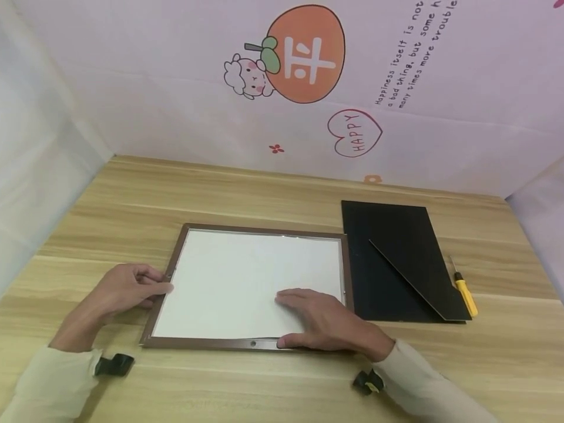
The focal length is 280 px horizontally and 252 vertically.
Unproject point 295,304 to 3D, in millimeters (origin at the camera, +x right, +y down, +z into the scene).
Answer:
(22, 164, 442)

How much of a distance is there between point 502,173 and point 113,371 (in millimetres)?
866

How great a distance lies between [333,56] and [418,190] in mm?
430

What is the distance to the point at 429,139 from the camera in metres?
0.544

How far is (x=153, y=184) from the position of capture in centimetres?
63.1

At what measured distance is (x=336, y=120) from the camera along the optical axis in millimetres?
532

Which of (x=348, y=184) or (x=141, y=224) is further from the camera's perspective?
(x=348, y=184)

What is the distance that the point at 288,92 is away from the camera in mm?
489

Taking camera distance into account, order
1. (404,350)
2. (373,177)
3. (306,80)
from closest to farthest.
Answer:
(404,350)
(306,80)
(373,177)

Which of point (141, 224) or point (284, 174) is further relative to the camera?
point (284, 174)

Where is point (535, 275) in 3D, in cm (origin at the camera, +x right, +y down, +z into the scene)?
(52.7, 15.0, 54.2)

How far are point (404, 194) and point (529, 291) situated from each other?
33.6 cm

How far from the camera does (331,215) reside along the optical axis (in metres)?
0.616

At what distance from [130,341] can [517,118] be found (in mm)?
776

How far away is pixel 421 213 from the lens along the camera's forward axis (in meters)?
0.649

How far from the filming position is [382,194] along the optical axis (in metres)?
0.681

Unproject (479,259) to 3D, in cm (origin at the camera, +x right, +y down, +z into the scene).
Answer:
(41.8, 11.3, 56.0)

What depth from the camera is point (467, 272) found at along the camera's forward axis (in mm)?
549

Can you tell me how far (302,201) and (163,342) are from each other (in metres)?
0.382

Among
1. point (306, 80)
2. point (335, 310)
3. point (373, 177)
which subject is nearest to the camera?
point (335, 310)

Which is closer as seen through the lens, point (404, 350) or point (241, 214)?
point (404, 350)

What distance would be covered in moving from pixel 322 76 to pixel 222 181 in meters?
0.323

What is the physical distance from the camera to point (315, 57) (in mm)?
426
